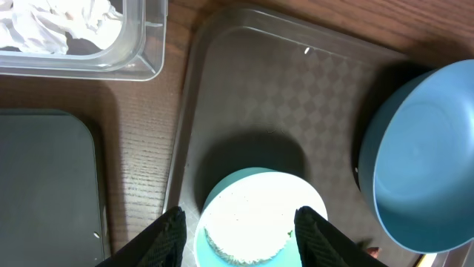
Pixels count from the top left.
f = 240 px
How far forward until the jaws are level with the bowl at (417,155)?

About 7.0 in along the axis.

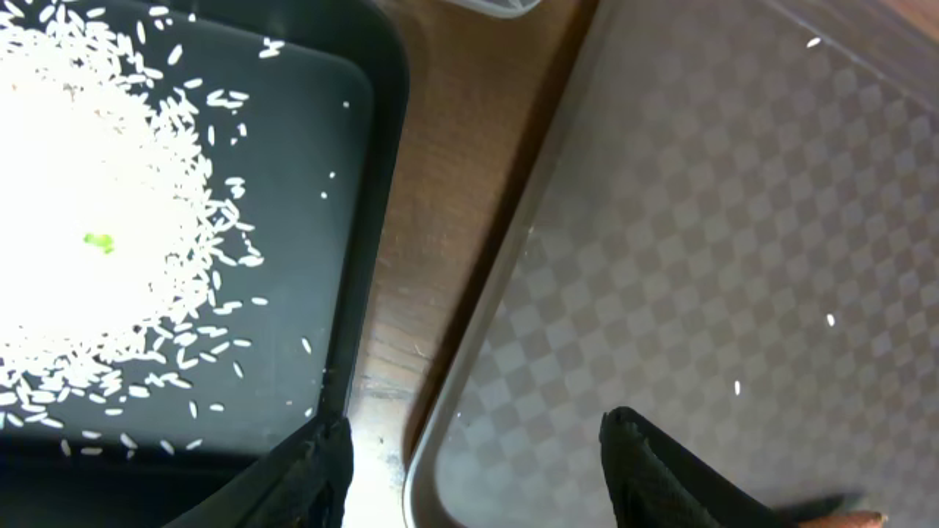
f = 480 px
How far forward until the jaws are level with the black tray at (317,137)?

About 4.3 in along the axis.

